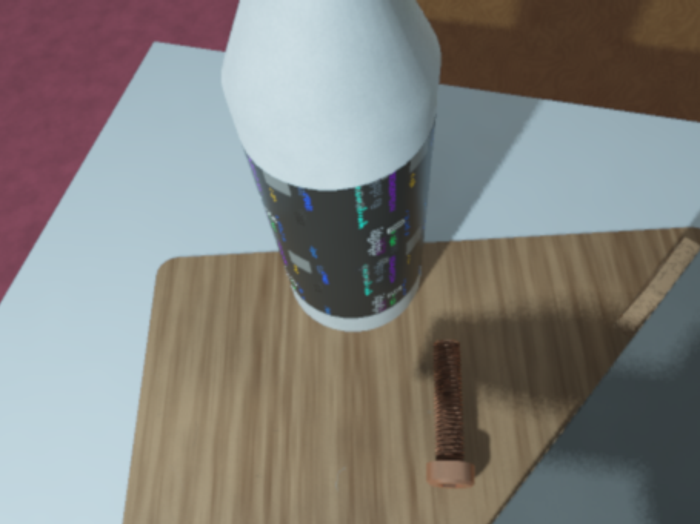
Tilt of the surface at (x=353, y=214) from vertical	0°
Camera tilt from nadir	29°
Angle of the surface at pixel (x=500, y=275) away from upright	90°
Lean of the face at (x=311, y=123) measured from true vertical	27°
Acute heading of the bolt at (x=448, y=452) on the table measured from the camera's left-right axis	87°
